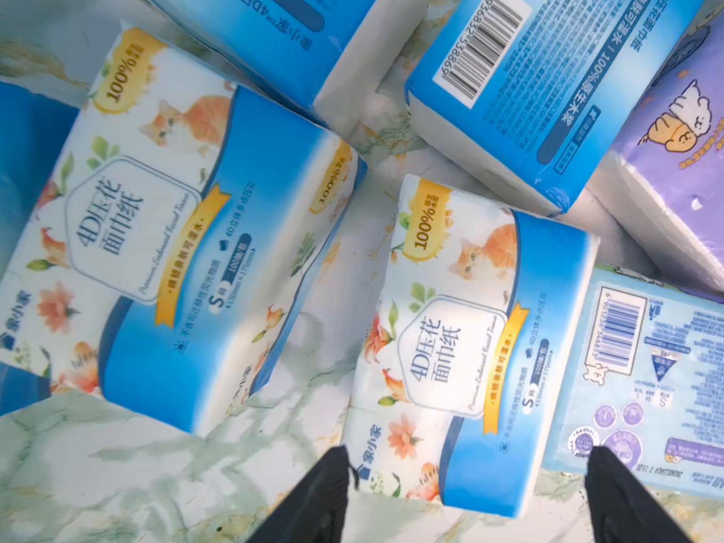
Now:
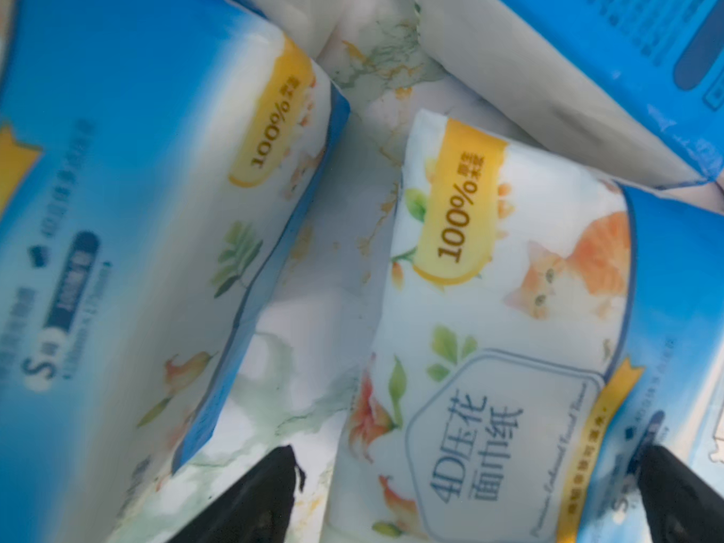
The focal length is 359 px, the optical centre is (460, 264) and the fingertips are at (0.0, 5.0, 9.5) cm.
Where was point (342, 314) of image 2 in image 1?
[357, 299]
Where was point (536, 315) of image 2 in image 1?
[466, 277]
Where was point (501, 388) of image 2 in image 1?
[448, 316]
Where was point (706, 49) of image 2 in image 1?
[553, 144]
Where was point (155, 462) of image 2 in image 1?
[251, 372]
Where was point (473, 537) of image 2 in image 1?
[434, 404]
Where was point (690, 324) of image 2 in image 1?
[555, 285]
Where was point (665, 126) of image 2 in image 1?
[536, 182]
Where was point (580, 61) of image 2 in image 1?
[489, 150]
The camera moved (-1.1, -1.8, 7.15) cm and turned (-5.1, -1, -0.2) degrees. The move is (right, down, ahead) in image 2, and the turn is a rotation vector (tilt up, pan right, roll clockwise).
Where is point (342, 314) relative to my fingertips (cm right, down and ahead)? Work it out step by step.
Match in image 1: (357, 299)
Lens distortion: small
Corrected for the turn = (357, 299) rotated by (5.1, 1, 0.2) degrees = (364, 266)
Disparity in y = 266 - 314 = -48 px
Pixels from centre = 266 - 264 = 2 px
Depth = (focal length * move down - pixels from centre * move ahead) / disparity = (359 * (-1.8) - 2 * 7.15) / (-48) = (-646.2 - 14.3) / (-48) = -660.5 / (-48) = 13.8 cm
Right of the camera = (x - centre x) * depth / focal length = (342 - 460) * 13.8 / 359 = -4.5 cm
Down from the camera = (y - centre y) * depth / focal length = (314 - 264) * 13.8 / 359 = 1.9 cm
Offset = (right, down, depth) - fingertips = (-4.5, 1.9, 13.8) - (0.0, 5.0, 9.5) = (-4.5, -3.1, 4.3) cm
Between the fingers? no
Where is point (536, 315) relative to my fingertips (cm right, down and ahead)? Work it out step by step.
Match in image 1: (466, 277)
Lens distortion: small
Corrected for the turn = (466, 277) rotated by (5.1, 1, 0.2) degrees = (472, 245)
Disparity in y = 245 - 315 = -70 px
Pixels from centre = 245 - 264 = -19 px
Depth = (focal length * move down - pixels from centre * move ahead) / disparity = (359 * (-1.8) - (-19) * 7.15) / (-70) = (-646.2 - (-135.85)) / (-70) = -510.35 / (-70) = 7.3 cm
Right of the camera = (x - centre x) * depth / focal length = (536 - 460) * 7.3 / 359 = 1.5 cm
Down from the camera = (y - centre y) * depth / focal length = (315 - 264) * 7.3 / 359 = 1.0 cm
Offset = (right, down, depth) - fingertips = (1.5, 1.0, 7.3) - (0.0, 5.0, 9.5) = (1.5, -4.0, -2.2) cm
Between the fingers? no
